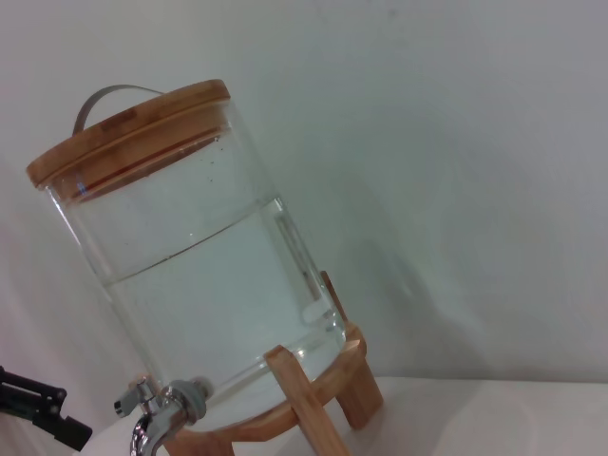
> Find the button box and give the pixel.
Button box not visible.
> Point to a wooden lid.
[129, 129]
> Estimate how far from the lens the faucet is. (Unit: millimetres) Just the number.
387
